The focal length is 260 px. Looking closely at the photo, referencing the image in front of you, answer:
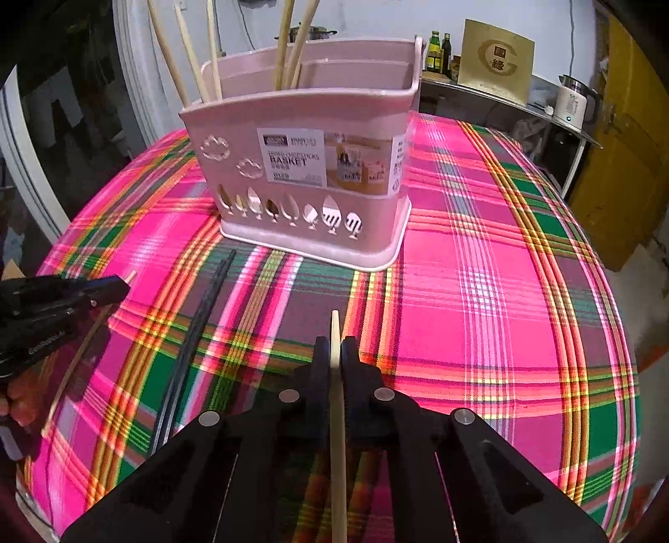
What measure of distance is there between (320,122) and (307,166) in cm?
2.7

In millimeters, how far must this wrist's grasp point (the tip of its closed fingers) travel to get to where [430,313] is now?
60

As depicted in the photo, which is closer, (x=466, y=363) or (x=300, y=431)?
(x=300, y=431)

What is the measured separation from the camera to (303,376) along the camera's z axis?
3.57 inches

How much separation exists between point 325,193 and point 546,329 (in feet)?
0.549

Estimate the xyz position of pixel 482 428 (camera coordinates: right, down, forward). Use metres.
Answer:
(0.044, 0.044, 0.057)

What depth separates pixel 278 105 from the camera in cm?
9.9

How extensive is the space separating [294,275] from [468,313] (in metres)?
0.113

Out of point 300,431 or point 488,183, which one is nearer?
point 300,431

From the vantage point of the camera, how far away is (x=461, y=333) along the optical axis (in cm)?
13.3

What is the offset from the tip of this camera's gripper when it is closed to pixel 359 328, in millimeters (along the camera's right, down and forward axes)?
(14, -10, 11)

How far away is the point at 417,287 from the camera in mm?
155

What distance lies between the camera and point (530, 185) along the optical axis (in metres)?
0.234

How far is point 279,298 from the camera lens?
156 mm

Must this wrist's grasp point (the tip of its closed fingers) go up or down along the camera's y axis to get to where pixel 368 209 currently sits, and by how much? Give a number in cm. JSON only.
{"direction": "up", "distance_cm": 7.4}

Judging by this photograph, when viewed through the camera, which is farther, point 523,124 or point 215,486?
point 523,124

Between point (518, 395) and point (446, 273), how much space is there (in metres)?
0.092

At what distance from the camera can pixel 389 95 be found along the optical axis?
82mm

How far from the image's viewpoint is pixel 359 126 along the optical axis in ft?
0.320

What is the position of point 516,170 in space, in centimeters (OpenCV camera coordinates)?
(24.7, -14.8, 25.8)

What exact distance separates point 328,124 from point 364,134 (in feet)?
0.055

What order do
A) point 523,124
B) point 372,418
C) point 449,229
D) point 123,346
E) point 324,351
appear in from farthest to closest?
point 523,124 > point 449,229 > point 123,346 > point 324,351 > point 372,418

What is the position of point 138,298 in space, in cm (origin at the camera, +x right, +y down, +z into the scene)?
(-15.5, 1.4, 16.2)

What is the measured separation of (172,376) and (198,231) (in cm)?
13.1

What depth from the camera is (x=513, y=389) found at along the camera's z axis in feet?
0.353

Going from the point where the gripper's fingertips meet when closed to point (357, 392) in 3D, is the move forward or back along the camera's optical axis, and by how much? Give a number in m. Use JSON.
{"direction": "back", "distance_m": 0.048}

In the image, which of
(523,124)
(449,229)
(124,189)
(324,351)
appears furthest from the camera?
(523,124)
